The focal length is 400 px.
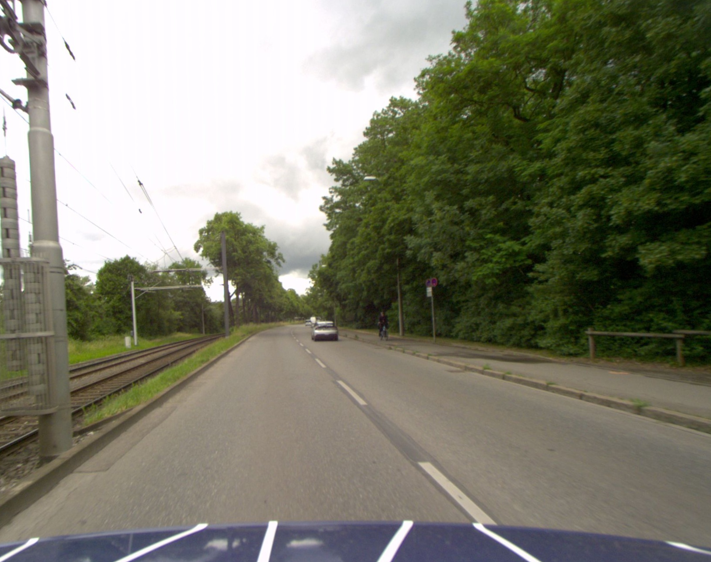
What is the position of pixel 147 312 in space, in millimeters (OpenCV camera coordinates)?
(-28443, 4151, 49909)

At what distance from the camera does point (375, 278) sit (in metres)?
23.0

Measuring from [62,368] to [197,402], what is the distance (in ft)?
11.2

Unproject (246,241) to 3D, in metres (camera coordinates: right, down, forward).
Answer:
(-12.00, -4.25, 42.18)

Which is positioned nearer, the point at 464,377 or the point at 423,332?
the point at 464,377

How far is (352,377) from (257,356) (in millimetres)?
7252

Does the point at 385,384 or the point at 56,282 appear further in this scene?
the point at 385,384

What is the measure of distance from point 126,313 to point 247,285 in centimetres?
1574

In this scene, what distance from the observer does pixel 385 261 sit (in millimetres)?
22443

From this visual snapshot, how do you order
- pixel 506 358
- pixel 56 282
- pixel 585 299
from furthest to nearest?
pixel 506 358 → pixel 585 299 → pixel 56 282

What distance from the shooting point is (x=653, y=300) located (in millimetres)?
11364

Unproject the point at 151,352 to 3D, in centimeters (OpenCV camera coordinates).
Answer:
(-1796, 617, 3178)

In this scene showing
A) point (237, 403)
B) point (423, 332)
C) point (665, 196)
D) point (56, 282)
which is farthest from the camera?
point (423, 332)

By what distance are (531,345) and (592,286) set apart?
332 centimetres

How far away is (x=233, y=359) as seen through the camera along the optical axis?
55.8 ft

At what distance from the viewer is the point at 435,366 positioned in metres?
14.3

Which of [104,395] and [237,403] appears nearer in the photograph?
[237,403]

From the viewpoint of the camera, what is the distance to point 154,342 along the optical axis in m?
43.5

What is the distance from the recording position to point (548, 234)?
42.3ft

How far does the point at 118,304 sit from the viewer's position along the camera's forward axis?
43.2 metres

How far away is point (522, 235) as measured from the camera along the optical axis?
15368 millimetres

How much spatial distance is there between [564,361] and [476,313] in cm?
559

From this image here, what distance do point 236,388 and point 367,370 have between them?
541 cm
